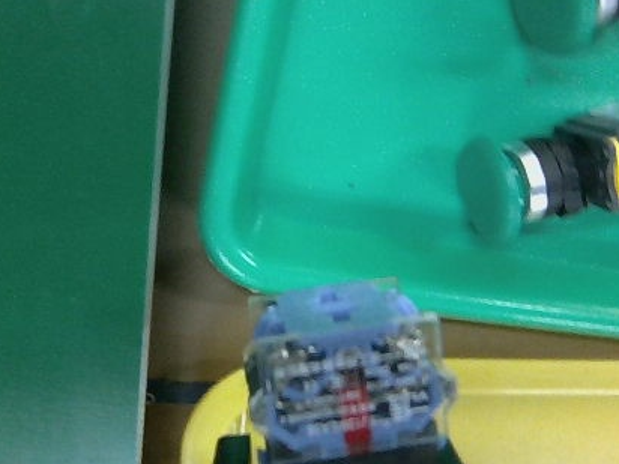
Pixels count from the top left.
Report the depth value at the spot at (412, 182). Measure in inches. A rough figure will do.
The camera is 10 inches from the spot at (412, 182).
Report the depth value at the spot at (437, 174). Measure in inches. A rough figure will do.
The camera is 10 inches from the spot at (437, 174).
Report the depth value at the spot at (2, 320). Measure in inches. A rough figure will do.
The camera is 7 inches from the spot at (2, 320).
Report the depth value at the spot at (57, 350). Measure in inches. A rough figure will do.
The camera is 7 inches from the spot at (57, 350).
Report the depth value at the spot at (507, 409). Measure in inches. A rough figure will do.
The camera is 12 inches from the spot at (507, 409).
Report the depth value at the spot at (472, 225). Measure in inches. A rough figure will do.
The camera is 11 inches from the spot at (472, 225).
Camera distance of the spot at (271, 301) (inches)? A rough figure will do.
About 6 inches.
